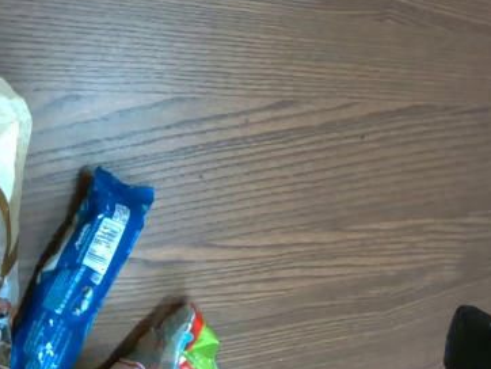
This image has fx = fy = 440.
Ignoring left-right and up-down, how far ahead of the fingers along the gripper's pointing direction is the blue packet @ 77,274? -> Roughly 0.163 meters ahead of the tips.
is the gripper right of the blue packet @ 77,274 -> Yes.
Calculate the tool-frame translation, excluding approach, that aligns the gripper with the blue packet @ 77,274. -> You'd move 0.086 meters left and 0.117 meters down.
